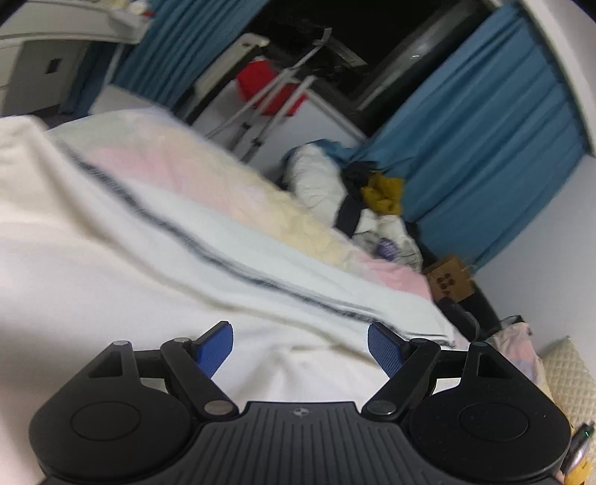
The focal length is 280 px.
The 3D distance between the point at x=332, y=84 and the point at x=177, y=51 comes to 3.3 feet.
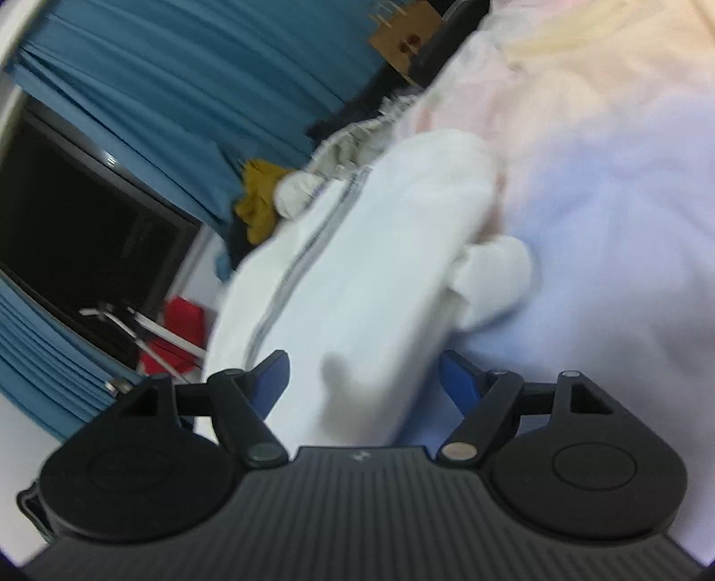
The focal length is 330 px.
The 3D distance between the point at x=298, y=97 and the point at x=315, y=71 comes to 0.5 feet.
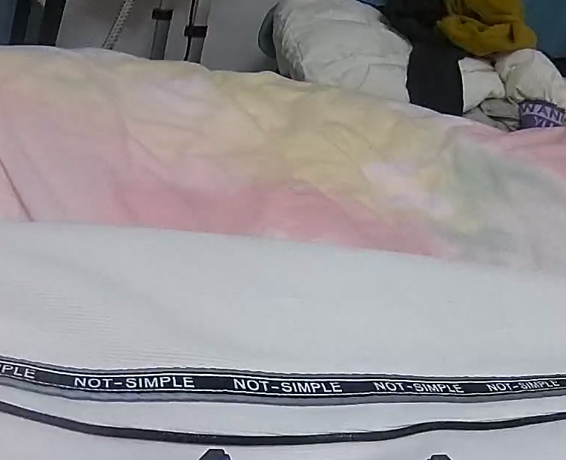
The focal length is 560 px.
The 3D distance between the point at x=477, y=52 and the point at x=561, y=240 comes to 3.0 feet.
